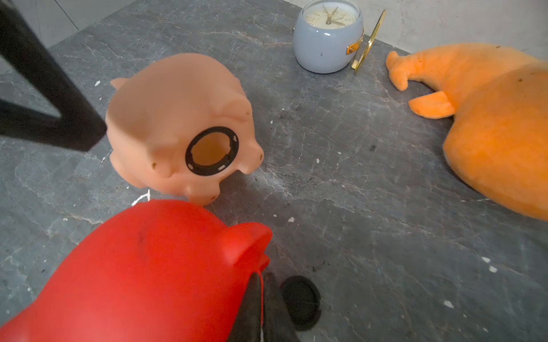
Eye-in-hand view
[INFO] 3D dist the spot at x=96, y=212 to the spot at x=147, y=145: 0.149m
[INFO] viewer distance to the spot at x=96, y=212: 0.197m
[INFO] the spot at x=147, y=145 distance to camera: 0.107m
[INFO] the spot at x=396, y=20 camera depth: 0.275m
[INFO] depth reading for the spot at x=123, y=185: 0.208m
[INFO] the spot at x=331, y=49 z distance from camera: 0.230m
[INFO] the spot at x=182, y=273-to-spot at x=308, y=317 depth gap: 0.076m
